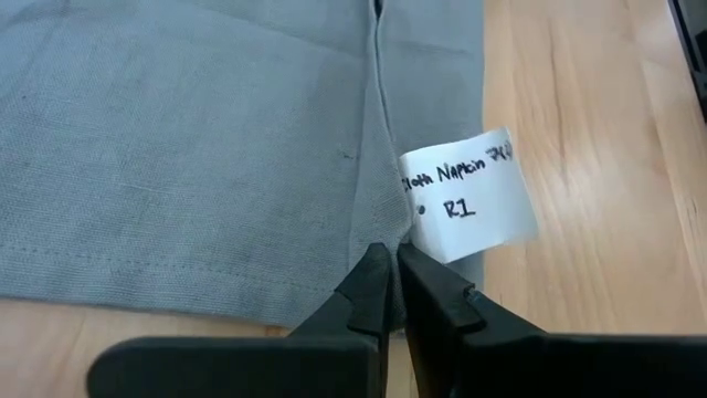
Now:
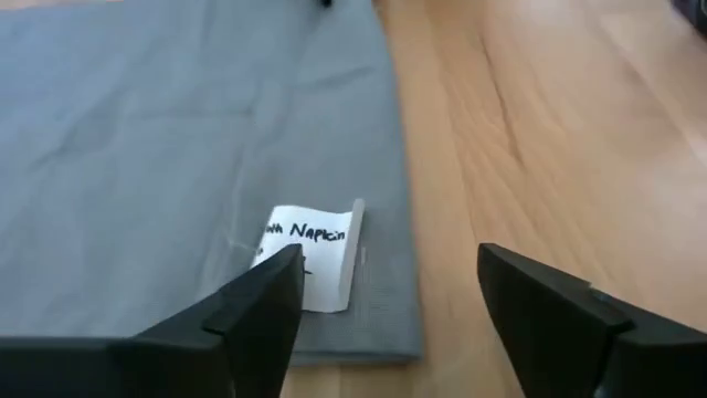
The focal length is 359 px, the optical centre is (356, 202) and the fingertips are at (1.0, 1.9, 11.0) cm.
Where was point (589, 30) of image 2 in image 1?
[634, 71]
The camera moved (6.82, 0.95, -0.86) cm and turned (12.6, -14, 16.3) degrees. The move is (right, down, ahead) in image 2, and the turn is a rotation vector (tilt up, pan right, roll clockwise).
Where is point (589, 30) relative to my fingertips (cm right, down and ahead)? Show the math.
Same point in image 1: (634, 71)
Lens distortion: small
With the camera's turn undone = (634, 71) rotated by (-12.6, 14, -16.3) degrees = (723, 40)
Parallax in x = 723 - 589 = 134 px
Pixels from centre = 723 - 356 = 367 px
Depth = (focal length * move right - pixels from centre * move ahead) / parallax = (359 * 6.82 - 367 * (-0.86)) / 134 = (2448.38 - (-315.62)) / 134 = 2764 / 134 = 20.6 cm
Right of the camera ~ 13.5 cm
Down from the camera ~ -10.1 cm
Offset = (right, down, depth) - fingertips = (13.5, -10.1, 20.6) - (1.0, 1.9, 11.0) = (12.5, -12.0, 9.6) cm
Is that point where the fingertips would close? no
